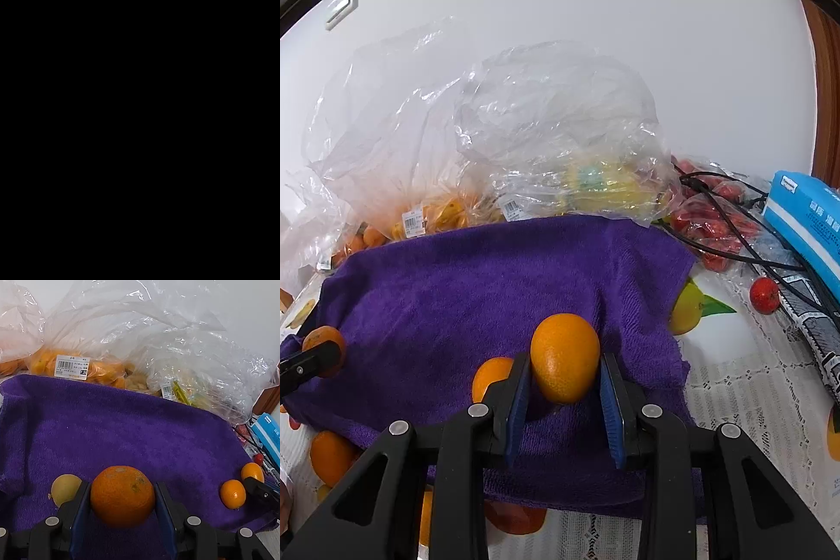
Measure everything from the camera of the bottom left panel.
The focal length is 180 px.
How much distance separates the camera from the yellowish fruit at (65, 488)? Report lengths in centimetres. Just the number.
11.7
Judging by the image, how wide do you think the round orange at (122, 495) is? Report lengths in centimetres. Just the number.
3.9
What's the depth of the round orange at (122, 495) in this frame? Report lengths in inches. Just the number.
3.8
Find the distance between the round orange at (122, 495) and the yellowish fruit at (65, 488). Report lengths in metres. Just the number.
0.044
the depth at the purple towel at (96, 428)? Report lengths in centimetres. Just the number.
21.0
